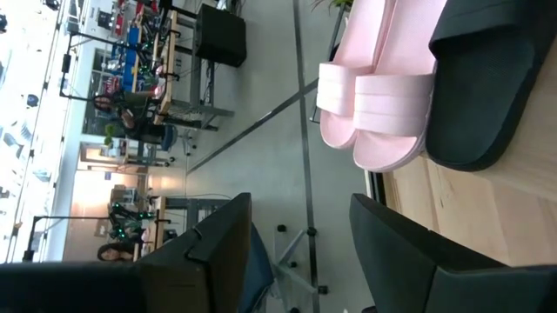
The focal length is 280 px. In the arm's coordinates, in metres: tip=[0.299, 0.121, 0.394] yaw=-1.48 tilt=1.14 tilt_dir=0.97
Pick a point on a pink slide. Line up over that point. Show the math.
Pink slide: at (393, 90)
Where the gripper would land: (543, 221)
Gap right in the image ~ -0.095 m
Gap up in the image ~ 0.152 m
Image right, in the arm's axes = (cos(yaw), sin(yaw)) = (cos(-1.48), sin(-1.48)) = (0.091, -0.996)
Image up, in the arm's axes = (-sin(yaw), cos(yaw)) = (0.996, 0.091)
Move = gap right * image right + gap up * image up = -0.095 * (0.091, -0.996) + 0.152 * (0.996, 0.091) = (0.143, 0.108) m
New position = tip + move = (0.299, 0.121) + (0.143, 0.108) = (0.442, 0.229) m
Distance to move = sqrt(0.143**2 + 0.108**2) = 0.179 m
Lined up already (within 0.02 m)? 0.179 >= 0.02, so no
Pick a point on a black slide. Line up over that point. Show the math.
Black slide: at (493, 35)
Where the gripper would land: (543, 221)
Gap right in the image ~ 0.007 m (measured in the arm's xy plane; from this camera angle, the point appears left of the landing spot)
Gap up in the image ~ 0.161 m
Image right, in the arm's axes = (cos(yaw), sin(yaw)) = (cos(-1.48), sin(-1.48)) = (0.091, -0.996)
Image up, in the arm's axes = (-sin(yaw), cos(yaw)) = (0.996, 0.091)
Move = gap right * image right + gap up * image up = 0.007 * (0.091, -0.996) + 0.161 * (0.996, 0.091) = (0.161, 0.008) m
New position = tip + move = (0.299, 0.121) + (0.161, 0.008) = (0.460, 0.129) m
Distance to move = sqrt(0.161**2 + 0.008**2) = 0.161 m
Lined up already (within 0.02 m)? 0.161 >= 0.02, so no
